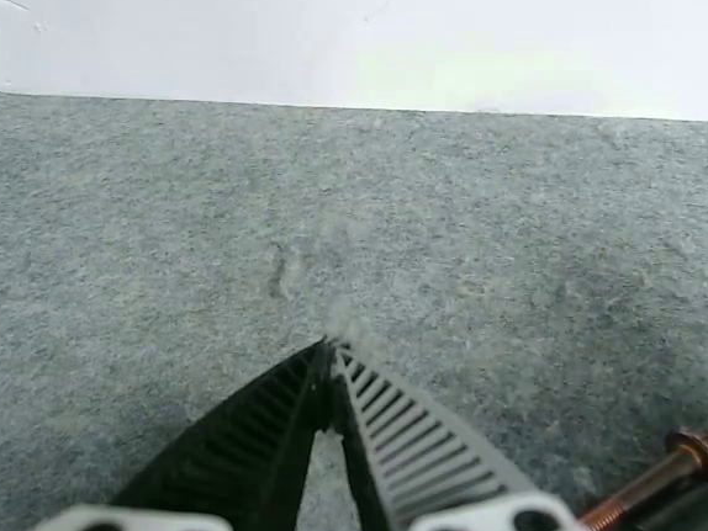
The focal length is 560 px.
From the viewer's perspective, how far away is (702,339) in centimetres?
25.3

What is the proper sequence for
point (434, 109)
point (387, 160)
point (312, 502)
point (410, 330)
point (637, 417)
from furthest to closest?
point (434, 109) > point (387, 160) > point (410, 330) > point (637, 417) > point (312, 502)

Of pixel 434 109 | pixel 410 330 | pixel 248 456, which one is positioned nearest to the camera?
pixel 248 456

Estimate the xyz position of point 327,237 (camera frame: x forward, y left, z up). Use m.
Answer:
(0.317, 0.015, 0.016)

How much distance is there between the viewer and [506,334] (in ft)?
0.852

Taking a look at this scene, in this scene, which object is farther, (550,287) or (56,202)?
(56,202)

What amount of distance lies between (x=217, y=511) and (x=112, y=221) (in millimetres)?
286

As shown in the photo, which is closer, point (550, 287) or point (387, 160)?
point (550, 287)

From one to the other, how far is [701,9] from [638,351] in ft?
0.865

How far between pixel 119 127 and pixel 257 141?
4.25 inches

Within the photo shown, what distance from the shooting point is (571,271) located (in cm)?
29.2

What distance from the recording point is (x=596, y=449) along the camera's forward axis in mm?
215

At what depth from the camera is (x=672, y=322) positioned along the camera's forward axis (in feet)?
0.860

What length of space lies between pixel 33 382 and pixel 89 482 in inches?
2.41

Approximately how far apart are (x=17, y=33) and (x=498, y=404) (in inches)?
17.95

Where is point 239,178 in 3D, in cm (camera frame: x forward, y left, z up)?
(36.5, 7.5, 5.7)

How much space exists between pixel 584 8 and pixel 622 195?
13.6 centimetres

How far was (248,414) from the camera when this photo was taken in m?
0.104

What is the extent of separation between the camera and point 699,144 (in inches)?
15.36

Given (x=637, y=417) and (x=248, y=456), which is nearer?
(x=248, y=456)

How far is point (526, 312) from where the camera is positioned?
0.887 feet

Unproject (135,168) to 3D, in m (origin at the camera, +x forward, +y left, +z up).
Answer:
(0.375, 0.147, 0.065)

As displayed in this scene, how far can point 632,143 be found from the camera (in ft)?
1.288
